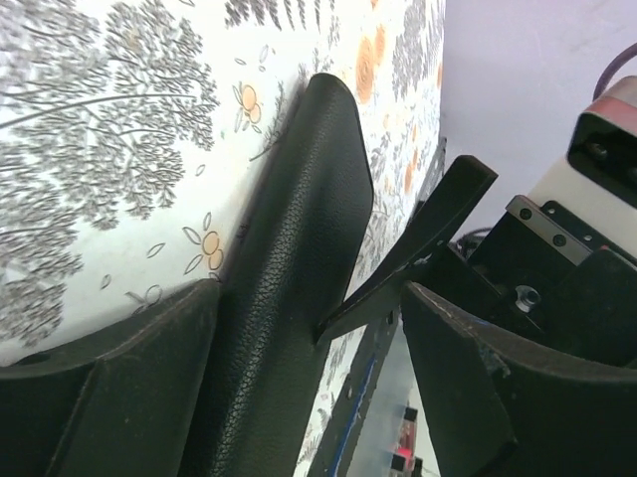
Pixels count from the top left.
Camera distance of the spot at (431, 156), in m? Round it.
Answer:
0.58
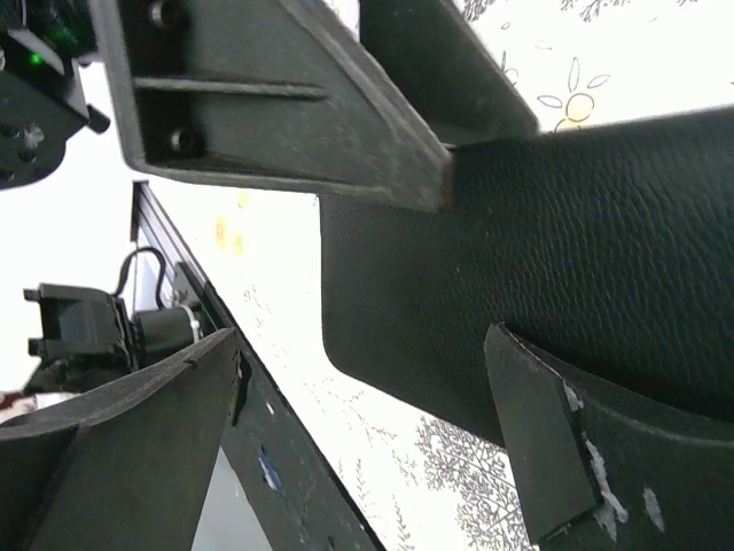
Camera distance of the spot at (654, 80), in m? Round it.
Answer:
0.13
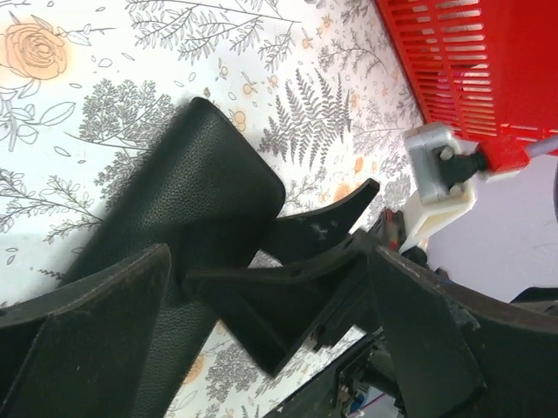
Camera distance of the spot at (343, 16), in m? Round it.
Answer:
0.35
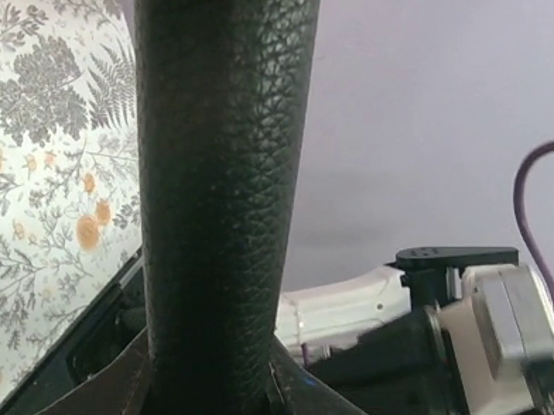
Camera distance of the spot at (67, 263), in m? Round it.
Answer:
0.54
